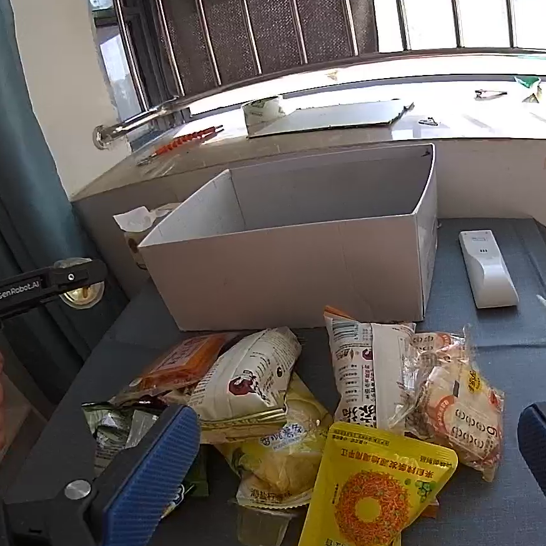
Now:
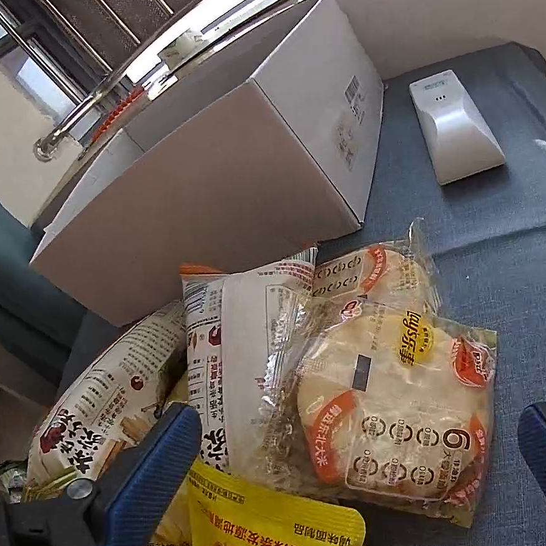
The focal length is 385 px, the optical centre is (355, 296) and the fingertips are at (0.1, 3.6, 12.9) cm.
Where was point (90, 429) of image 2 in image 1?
[262, 390]
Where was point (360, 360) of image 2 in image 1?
[455, 383]
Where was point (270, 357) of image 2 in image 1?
[404, 372]
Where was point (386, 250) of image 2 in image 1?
[449, 336]
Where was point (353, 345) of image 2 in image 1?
[451, 376]
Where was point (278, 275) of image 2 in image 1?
[403, 332]
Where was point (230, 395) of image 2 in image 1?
[380, 387]
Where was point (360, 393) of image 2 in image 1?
[456, 398]
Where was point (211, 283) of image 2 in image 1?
[359, 324]
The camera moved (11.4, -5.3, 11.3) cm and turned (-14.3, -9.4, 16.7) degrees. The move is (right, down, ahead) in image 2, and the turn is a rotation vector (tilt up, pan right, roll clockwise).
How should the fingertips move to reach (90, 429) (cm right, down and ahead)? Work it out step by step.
Same point in image 1: (262, 390)
Lens distortion: too large to triangulate
Estimated depth ≈ 14.3 cm
Right of the camera ≈ -12.5 cm
Down from the camera ≈ 6.3 cm
Offset = (right, down, depth) − fingertips = (-12.5, 6.3, 14.3) − (0.1, 3.6, 12.9) = (-12.6, 2.7, 1.4) cm
If I closed now, would that point be between the fingertips? no
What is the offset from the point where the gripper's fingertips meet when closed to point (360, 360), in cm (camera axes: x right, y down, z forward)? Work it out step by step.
Same point in image 1: (455, 383)
Lens distortion: small
With the camera's turn undone = (455, 383) rotated by (14.3, 9.4, -16.7) degrees = (531, 246)
Disparity in x = 531 − 360 = 171 px
Pixels from centre = 531 − 355 = 176 px
Depth = (focal length × move right − pixels from centre × move ahead) / disparity = (385 × 11.4 − 176 × 11.3) / 171 = (4389 − 1988.8) / 171 = 2400.2 / 171 = 14.0 cm
Right of the camera = (x − centre x) × depth / focal length = (360 − 355) × 14.0 / 385 = 0.2 cm
Down from the camera = (y − centre y) × depth / focal length = (360 − 296) × 14.0 / 385 = 2.3 cm
Offset = (right, down, depth) − fingertips = (0.2, 2.3, 14.0) − (0.1, 3.6, 12.9) = (0.1, -1.3, 1.1) cm
If I closed now, would that point be between the fingertips? maybe
